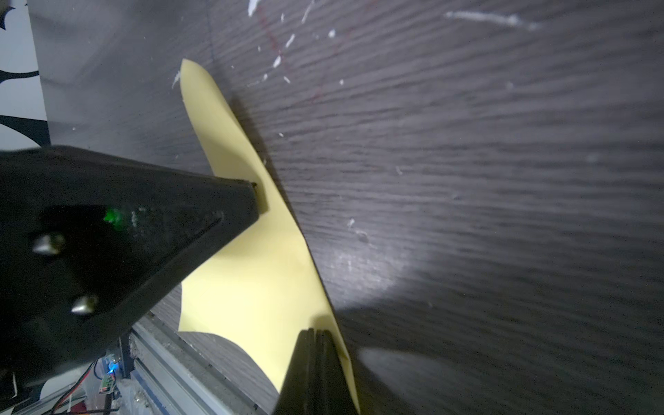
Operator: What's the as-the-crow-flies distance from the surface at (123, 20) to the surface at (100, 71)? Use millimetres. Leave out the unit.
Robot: 74
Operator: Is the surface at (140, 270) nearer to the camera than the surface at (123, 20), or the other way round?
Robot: surface at (140, 270)
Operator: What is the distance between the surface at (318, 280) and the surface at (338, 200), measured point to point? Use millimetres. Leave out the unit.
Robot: 32
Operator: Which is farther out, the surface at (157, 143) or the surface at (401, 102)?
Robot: surface at (157, 143)
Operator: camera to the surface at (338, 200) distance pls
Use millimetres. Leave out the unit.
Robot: 85
